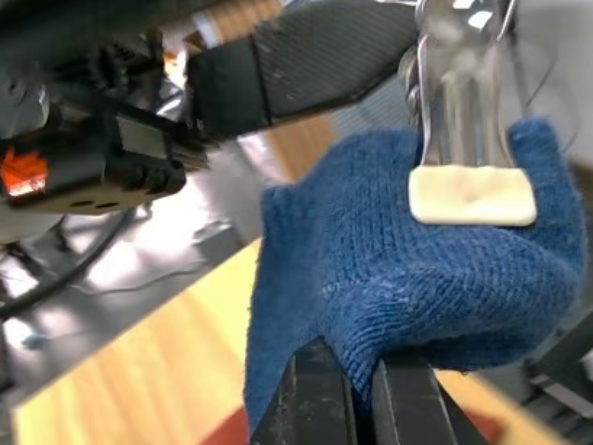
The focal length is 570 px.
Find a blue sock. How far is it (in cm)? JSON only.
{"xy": [371, 279], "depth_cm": 9.0}
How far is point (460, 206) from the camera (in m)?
0.098
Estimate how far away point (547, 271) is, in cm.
9.4
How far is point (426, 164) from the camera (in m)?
0.104
